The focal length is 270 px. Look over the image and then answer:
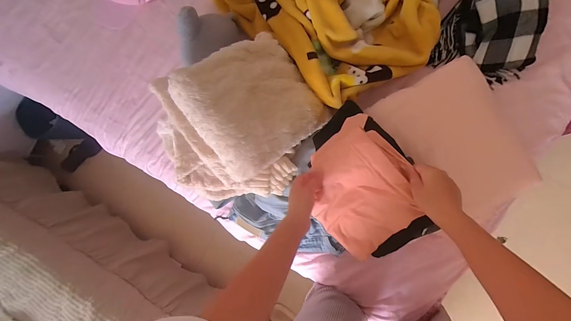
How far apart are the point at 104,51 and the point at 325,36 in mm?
693

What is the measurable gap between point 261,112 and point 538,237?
1514 millimetres

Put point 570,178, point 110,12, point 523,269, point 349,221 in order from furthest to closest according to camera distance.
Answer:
point 570,178 > point 110,12 > point 349,221 > point 523,269

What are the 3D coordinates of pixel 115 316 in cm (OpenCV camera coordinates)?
(-60.2, 55.4, 95.0)

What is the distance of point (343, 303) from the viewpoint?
2.128 ft

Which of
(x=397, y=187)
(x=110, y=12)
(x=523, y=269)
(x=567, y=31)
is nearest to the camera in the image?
(x=523, y=269)

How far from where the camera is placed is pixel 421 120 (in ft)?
2.083

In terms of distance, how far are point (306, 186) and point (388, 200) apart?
15.4cm

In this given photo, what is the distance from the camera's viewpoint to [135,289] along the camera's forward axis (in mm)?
1027

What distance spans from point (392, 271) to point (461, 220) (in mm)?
395

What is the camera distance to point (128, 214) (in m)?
1.408

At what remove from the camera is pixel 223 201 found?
746mm

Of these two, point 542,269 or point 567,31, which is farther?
point 542,269

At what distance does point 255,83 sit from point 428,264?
624 mm

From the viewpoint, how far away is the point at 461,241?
0.368 m

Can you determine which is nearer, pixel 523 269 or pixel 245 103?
pixel 523 269

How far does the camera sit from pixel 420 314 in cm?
72.0

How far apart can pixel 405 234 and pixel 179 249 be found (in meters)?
1.192

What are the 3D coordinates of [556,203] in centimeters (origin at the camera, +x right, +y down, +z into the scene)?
(127.1, 20.1, 124.8)

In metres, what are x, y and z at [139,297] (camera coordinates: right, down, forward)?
(-0.550, 0.517, 1.010)

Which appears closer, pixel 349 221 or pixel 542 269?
pixel 349 221

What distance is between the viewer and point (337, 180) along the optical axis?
21.73 inches

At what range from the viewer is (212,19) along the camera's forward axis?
686 millimetres
